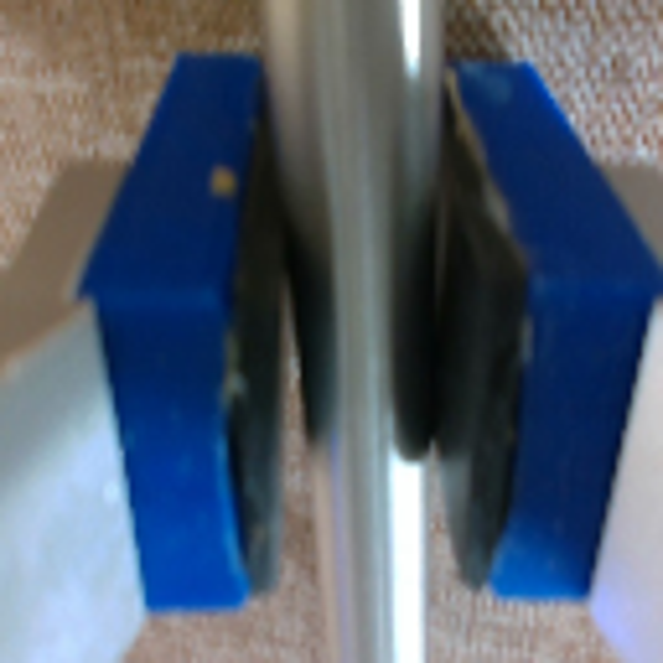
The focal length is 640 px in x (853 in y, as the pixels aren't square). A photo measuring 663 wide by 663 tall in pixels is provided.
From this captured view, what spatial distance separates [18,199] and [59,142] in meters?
0.016

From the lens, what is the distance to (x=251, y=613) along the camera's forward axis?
7.36 inches

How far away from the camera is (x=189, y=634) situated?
203mm

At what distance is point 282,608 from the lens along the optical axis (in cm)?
18.4

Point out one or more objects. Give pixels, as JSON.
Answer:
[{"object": "silver handle", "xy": [349, 157]}, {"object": "drawer", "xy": [359, 313]}]

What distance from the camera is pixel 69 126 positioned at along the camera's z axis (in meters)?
0.132

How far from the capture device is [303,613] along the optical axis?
0.183 m

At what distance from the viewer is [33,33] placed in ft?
0.414

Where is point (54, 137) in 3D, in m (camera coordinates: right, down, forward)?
(-0.058, -0.030, 0.134)

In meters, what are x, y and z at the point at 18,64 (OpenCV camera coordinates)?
(-0.062, -0.039, 0.128)

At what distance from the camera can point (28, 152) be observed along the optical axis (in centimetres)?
13.6

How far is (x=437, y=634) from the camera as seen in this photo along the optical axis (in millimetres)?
175
